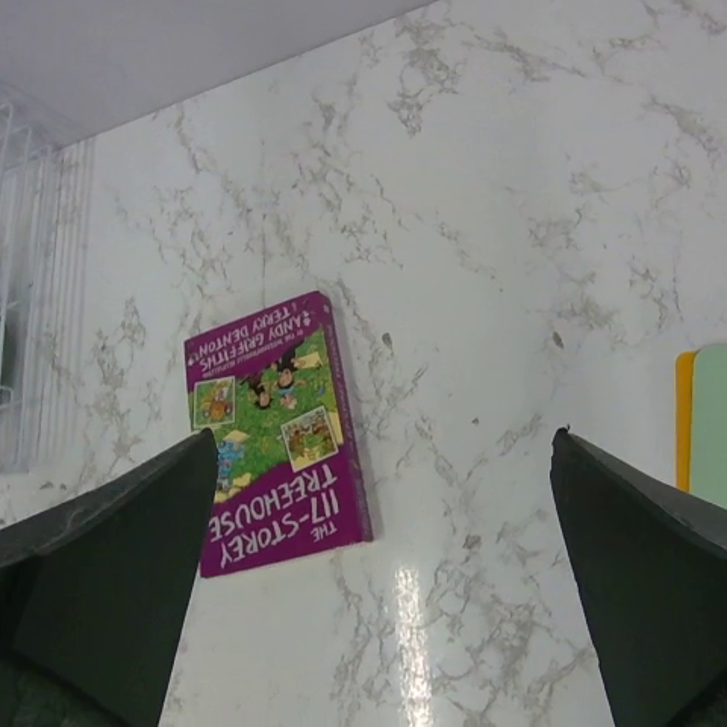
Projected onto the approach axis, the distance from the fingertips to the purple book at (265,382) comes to 21.1 cm.
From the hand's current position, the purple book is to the left.
